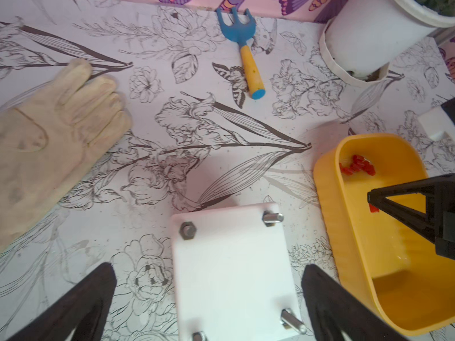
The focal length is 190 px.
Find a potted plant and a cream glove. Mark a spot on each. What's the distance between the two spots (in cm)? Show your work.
Potted plant: at (377, 26), depth ≈ 32.4 cm
Cream glove: at (13, 165), depth ≈ 24.8 cm
Offset across the image ≈ 57.8 cm
Depth offset = 32.4 − 24.8 = 7.6 cm
Straight-line distance = √(offset across the image² + depth offset²) = √(57.8² + 7.6²) = 58.3 cm
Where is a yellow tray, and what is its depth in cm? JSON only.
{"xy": [411, 285], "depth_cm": 30.7}
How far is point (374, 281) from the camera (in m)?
0.308
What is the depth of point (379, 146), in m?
0.332
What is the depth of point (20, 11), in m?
0.310
